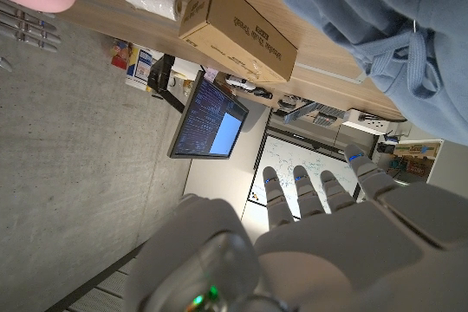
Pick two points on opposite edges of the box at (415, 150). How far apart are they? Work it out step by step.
Actual size ~ 39.6 cm
Endpoints: (394, 150), (438, 150)
Apparent size = 438 - 394 = 44 px
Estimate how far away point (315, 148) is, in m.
2.206
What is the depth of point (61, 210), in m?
1.124
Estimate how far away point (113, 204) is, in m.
1.505
